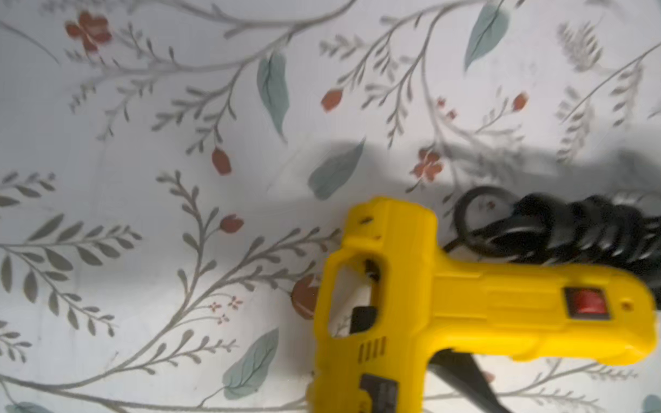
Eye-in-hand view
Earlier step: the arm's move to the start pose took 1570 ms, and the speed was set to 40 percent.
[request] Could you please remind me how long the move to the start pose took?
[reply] 1570 ms
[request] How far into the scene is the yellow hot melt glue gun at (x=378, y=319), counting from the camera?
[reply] around 4.7 inches
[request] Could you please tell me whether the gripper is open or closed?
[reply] No gripper is visible
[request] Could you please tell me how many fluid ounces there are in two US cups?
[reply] There are 16 US fluid ounces in two US cups.
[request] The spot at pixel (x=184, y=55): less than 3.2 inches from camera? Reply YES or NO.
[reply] NO
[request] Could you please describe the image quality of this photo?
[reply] The photo is somewhat soft and grainy, with a slight blur.
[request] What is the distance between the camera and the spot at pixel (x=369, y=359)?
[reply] around 4.4 inches
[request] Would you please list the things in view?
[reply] Yellow glue gun, coiled black cord, floral-patterned surface
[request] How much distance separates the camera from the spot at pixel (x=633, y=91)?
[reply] around 7.5 inches
